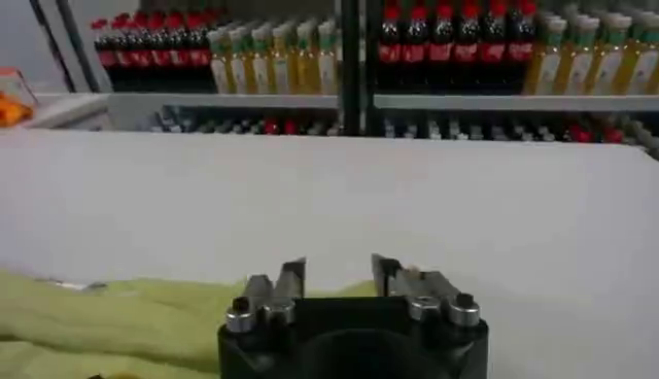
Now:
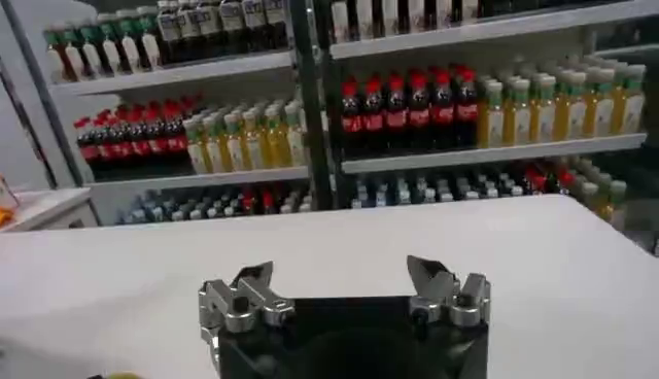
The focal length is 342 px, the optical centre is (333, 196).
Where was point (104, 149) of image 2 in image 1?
[122, 56]
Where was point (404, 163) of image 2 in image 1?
[440, 102]
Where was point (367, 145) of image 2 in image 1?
[402, 79]
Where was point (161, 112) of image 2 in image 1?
[184, 21]
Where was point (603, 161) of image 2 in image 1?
[657, 124]
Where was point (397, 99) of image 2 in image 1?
[444, 29]
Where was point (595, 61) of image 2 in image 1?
out of view
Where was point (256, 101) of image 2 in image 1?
[288, 17]
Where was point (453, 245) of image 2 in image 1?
[502, 186]
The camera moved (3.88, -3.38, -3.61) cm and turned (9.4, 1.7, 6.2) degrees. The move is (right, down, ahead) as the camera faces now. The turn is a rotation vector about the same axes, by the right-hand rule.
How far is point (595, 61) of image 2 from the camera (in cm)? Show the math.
Same point in image 1: out of view, so can't triangulate
Depth by eye ≈ 107.5 cm
